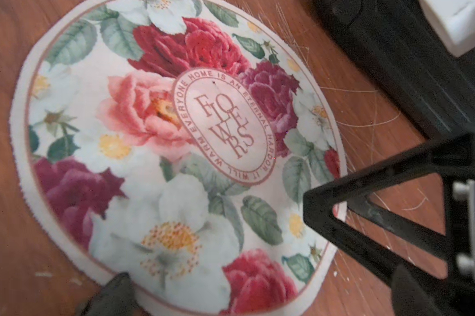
The rose coaster @ (x=176, y=141) width? Answer: Somewhere near 17.2 cm.
